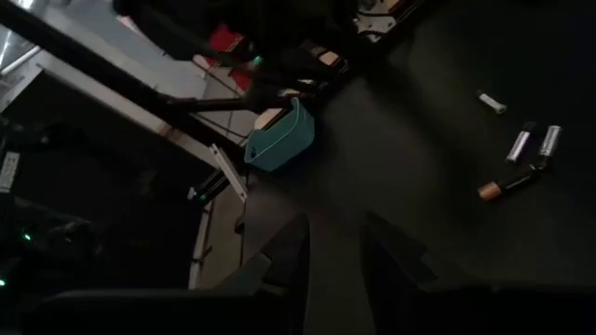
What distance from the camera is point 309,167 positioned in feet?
1.799

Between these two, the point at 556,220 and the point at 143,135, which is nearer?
the point at 556,220

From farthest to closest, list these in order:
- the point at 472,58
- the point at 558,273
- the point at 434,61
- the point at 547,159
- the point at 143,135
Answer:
the point at 143,135 → the point at 434,61 → the point at 472,58 → the point at 547,159 → the point at 558,273

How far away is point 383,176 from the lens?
408 mm

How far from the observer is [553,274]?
0.230 m

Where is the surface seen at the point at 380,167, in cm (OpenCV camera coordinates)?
(11.1, -0.3, 42.1)

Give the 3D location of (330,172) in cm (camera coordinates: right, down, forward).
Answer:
(4.8, 0.5, 49.8)

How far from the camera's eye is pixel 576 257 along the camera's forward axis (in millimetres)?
225

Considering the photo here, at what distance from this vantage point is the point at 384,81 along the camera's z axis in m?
0.513

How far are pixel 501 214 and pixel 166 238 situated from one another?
2.783 m

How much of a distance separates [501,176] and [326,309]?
24.6cm

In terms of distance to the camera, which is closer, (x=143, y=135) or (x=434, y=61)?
(x=434, y=61)

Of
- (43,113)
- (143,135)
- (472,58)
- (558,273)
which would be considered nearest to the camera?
(558,273)

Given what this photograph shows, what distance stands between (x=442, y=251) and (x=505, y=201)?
75 millimetres

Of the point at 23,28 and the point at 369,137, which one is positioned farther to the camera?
the point at 23,28

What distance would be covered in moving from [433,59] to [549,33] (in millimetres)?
142

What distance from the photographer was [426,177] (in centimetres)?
35.8

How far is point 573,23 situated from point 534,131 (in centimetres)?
13.4

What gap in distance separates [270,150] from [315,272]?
0.255 m

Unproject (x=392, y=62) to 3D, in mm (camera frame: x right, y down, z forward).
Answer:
(159, -184, 520)

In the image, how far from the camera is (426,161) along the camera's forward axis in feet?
1.210

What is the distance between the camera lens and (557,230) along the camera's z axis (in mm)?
241

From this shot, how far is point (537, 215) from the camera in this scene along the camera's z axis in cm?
25.6
